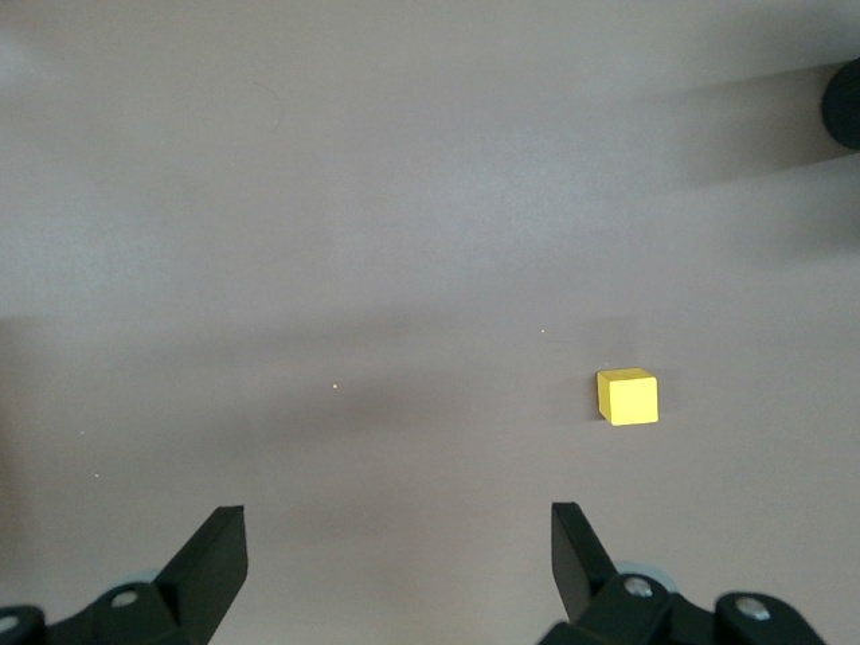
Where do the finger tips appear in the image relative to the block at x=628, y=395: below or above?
below

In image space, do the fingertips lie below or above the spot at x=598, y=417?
below

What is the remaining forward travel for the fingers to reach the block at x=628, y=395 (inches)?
14.9

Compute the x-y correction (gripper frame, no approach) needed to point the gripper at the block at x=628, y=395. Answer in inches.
8.7 right and 2.4 down

